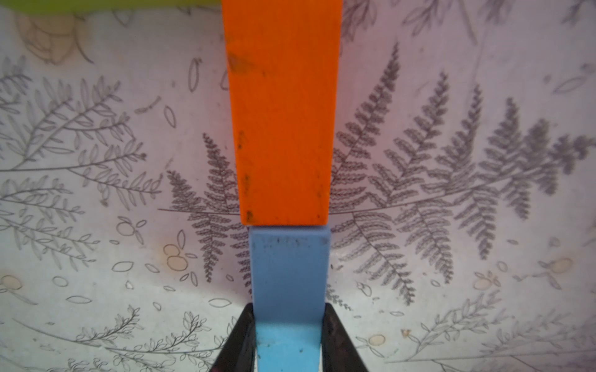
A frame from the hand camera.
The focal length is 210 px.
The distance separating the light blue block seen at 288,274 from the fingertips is 3.0 cm.
